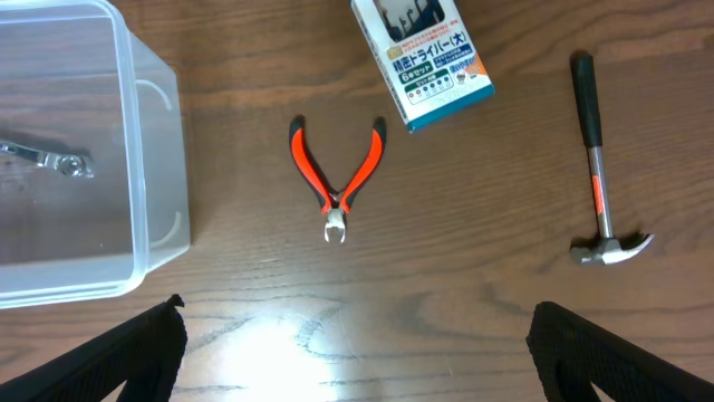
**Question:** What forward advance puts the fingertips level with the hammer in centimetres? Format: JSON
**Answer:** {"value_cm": 19.0}

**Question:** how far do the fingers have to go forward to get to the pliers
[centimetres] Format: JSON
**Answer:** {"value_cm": 21.3}

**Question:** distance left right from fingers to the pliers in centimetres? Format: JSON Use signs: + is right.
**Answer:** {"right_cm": -1.7}

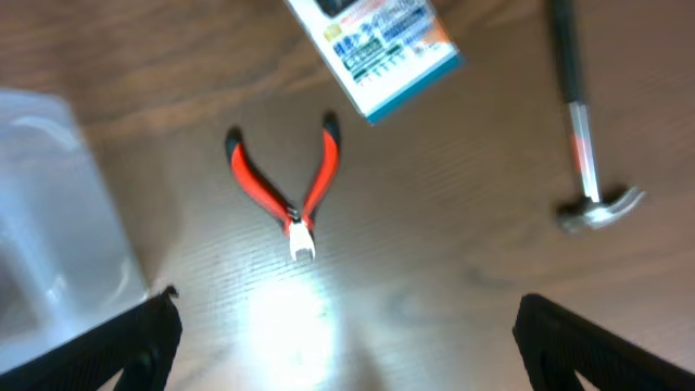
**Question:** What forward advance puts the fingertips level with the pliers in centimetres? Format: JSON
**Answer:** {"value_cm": 16.6}

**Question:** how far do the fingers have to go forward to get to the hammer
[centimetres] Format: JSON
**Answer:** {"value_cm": 18.1}

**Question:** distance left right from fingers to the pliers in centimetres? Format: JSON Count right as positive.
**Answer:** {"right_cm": -3.8}

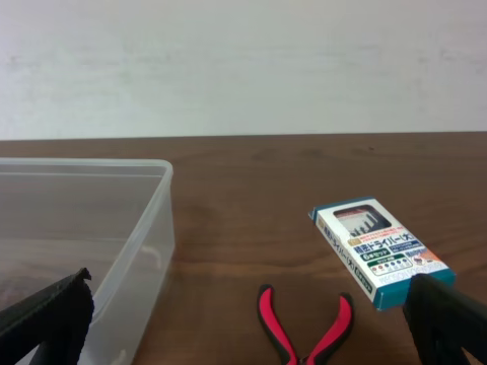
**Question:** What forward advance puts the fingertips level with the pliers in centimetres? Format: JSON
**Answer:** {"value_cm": 11.0}

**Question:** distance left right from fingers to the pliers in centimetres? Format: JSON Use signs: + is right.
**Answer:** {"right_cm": 6.9}

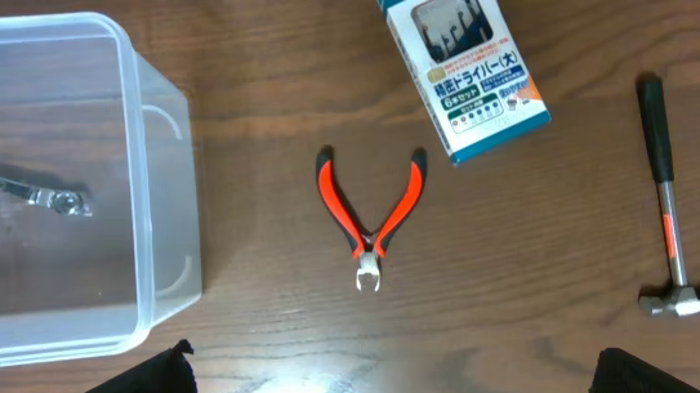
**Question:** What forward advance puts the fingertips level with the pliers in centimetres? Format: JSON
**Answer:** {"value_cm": 21.2}

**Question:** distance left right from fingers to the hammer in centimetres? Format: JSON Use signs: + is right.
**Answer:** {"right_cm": 21.8}

